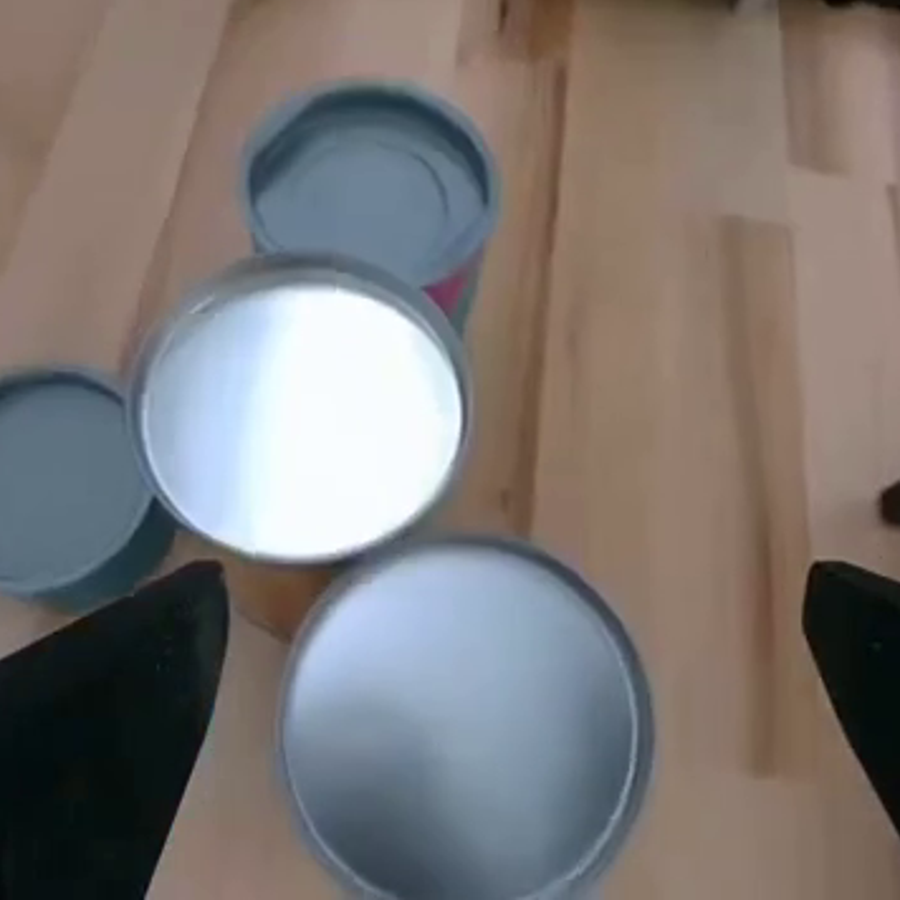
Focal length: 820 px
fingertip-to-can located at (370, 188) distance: 0.132 m
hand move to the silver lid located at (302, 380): 0.041 m to the left, then 0.010 m up, then 0.064 m forward
